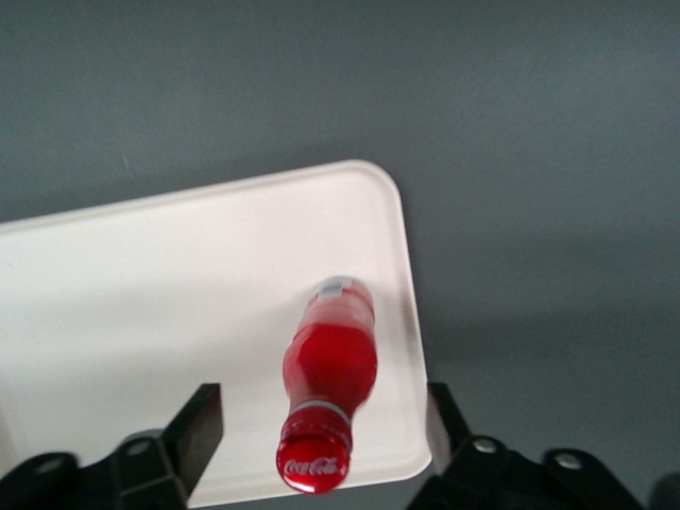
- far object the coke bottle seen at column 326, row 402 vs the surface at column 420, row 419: the surface at column 420, row 419
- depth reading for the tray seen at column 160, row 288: 33 cm
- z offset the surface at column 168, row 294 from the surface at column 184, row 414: 21 cm
